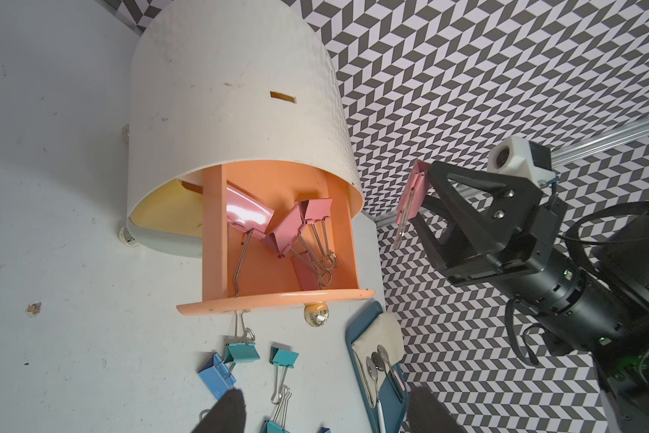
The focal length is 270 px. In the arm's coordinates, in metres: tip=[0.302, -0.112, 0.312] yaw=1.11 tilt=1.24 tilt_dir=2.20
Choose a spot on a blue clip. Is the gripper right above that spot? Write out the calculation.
Blue clip: at (215, 375)
Where the gripper would land: (52, 404)
Offset right in the picture ~ 0.152 m
Offset up in the picture ~ 0.031 m
Picture right, in the arm's axes = (cos(yaw), sin(yaw)) = (cos(1.11), sin(1.11)) = (0.445, 0.896)
Picture up, in the arm's axes = (-sin(yaw), cos(yaw)) = (-0.896, 0.445)
Move = offset right * picture right + offset up * picture up = 0.152 * (0.445, 0.896) + 0.031 * (-0.896, 0.445) = (0.040, 0.150) m
Goal = tip + move = (0.302, -0.112) + (0.040, 0.150) = (0.342, 0.038) m
Distance to move = sqrt(0.040**2 + 0.150**2) = 0.155 m
Lined up (within 0.02 m)? 0.155 >= 0.02, so no
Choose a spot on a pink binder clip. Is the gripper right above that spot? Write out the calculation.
Pink binder clip: at (417, 187)
Where the gripper would land: (52, 404)
Offset right in the picture ~ 0.129 m
Offset up in the picture ~ 0.161 m
Picture right, in the arm's axes = (cos(yaw), sin(yaw)) = (cos(1.11), sin(1.11)) = (0.445, 0.896)
Picture up, in the arm's axes = (-sin(yaw), cos(yaw)) = (-0.896, 0.445)
Move = offset right * picture right + offset up * picture up = 0.129 * (0.445, 0.896) + 0.161 * (-0.896, 0.445) = (-0.087, 0.187) m
Goal = tip + move = (0.302, -0.112) + (-0.087, 0.187) = (0.215, 0.075) m
Distance to move = sqrt((-0.087)**2 + 0.187**2) = 0.206 m
Lined up (within 0.02 m)? 0.206 >= 0.02, so no
